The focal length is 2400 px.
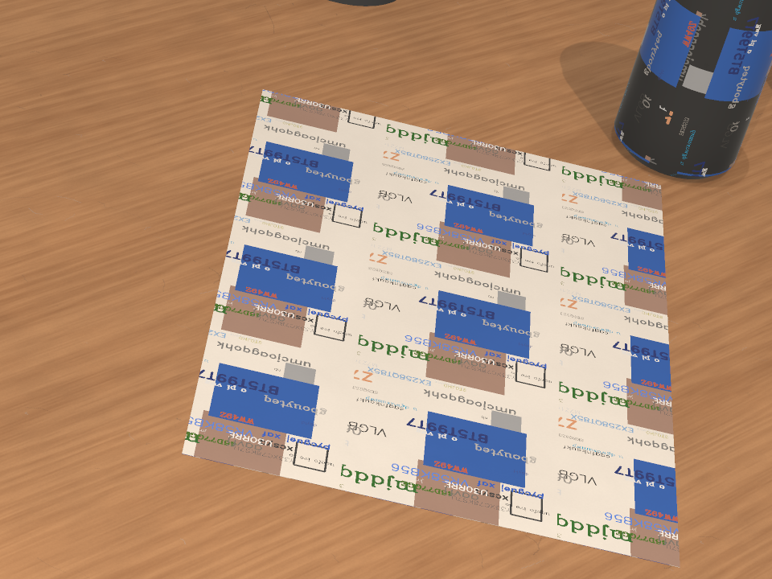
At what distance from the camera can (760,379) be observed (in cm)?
111.2

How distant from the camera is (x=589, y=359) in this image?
3.581ft

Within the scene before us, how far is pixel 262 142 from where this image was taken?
1.175 meters

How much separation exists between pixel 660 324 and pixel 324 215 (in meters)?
0.167

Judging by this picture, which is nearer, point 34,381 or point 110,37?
point 34,381

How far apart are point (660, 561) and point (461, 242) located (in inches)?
8.70

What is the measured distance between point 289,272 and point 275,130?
0.390 ft

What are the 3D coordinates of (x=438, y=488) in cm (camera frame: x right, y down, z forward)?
(2.2, 8.2, 99.2)

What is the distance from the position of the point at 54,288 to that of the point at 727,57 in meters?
0.368

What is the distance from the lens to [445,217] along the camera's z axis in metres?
1.159

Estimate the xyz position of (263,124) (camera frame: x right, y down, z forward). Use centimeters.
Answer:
(-6.1, -8.2, 118.9)

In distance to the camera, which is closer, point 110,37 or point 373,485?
point 373,485

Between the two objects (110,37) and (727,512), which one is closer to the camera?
(727,512)

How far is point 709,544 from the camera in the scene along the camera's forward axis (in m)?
1.004

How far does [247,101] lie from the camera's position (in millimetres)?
1203

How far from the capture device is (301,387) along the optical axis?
3.363 ft

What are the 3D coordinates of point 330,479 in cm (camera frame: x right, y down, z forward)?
(-2.3, 7.8, 98.0)

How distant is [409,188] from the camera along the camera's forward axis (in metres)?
1.173

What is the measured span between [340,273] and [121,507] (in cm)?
20.5

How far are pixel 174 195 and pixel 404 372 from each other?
0.151m

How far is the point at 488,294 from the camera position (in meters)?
1.115
